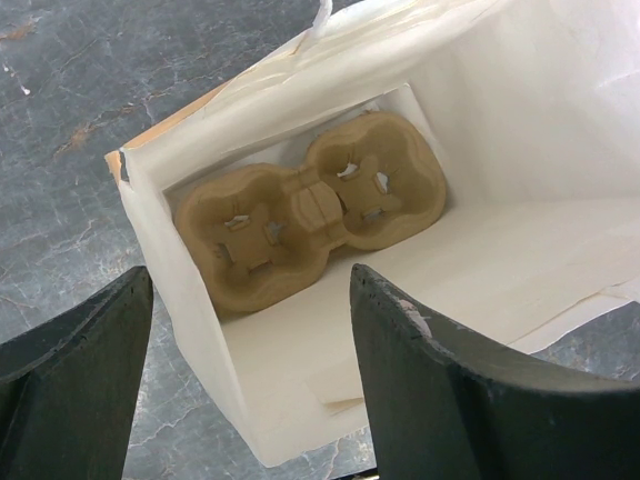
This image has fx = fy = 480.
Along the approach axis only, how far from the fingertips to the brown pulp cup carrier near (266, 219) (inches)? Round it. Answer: Approx. 5 inches.
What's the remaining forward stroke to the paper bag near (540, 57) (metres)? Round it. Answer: Approx. 0.14 metres.
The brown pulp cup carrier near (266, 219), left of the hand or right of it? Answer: Right.
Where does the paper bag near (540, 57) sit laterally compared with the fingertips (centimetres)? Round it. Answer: 15 centimetres to the right.
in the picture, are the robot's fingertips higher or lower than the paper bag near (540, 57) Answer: Lower.
